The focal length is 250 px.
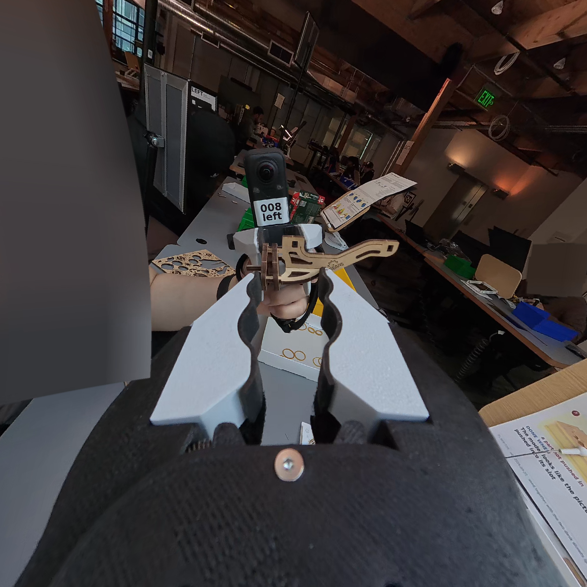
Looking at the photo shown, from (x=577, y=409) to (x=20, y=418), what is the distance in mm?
682

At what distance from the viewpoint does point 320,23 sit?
12.145 feet

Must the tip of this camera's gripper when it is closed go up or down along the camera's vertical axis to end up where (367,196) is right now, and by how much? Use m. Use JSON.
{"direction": "up", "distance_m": 0.490}

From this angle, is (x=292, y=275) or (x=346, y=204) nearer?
(x=292, y=275)

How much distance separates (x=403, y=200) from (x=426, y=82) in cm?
193.7

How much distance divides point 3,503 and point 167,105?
78.4cm

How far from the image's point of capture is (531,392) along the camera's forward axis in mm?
355

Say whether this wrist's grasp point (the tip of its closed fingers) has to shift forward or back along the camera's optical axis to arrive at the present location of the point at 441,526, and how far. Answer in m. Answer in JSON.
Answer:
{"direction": "back", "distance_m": 0.111}

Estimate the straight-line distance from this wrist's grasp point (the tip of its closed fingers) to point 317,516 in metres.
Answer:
0.12

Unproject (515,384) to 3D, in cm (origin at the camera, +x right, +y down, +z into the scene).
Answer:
(226.5, 92.3, 250.8)

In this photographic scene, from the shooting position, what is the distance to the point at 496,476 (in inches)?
2.04

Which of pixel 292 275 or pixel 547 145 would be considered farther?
pixel 547 145

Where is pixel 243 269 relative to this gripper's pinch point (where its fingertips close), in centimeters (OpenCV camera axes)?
(-4.5, -0.9, 7.5)

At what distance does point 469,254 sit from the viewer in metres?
3.02

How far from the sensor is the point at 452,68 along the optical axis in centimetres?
396.7

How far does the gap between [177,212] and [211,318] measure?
107.8cm

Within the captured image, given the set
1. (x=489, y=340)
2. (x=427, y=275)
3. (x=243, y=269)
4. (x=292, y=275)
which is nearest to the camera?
(x=292, y=275)

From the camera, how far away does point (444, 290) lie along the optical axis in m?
2.30

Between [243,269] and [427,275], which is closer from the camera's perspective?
[243,269]

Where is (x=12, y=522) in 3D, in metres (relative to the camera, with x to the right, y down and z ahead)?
(-0.262, 0.213, 0.229)

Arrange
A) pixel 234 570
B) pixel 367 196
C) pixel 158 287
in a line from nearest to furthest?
pixel 234 570 → pixel 158 287 → pixel 367 196

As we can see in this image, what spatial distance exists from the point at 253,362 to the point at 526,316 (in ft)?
7.28

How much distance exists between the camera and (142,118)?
92.0 centimetres

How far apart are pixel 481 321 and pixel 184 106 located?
203.0 cm

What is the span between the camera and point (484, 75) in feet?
13.48

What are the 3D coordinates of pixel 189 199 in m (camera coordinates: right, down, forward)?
(-0.444, -0.402, 1.053)

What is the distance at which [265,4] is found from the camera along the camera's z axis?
3602mm
